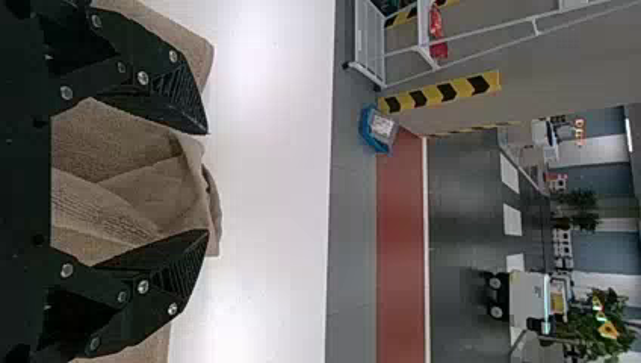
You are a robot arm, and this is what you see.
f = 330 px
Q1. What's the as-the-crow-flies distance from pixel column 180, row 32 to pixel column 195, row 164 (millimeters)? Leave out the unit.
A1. 131

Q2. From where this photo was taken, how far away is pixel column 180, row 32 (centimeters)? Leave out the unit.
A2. 31.1

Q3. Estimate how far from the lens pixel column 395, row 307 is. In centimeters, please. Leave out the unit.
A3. 237.5

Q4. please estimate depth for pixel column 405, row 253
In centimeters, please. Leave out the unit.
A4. 256.8

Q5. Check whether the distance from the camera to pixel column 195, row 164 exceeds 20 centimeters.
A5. Yes.

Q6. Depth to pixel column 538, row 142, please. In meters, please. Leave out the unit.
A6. 7.174

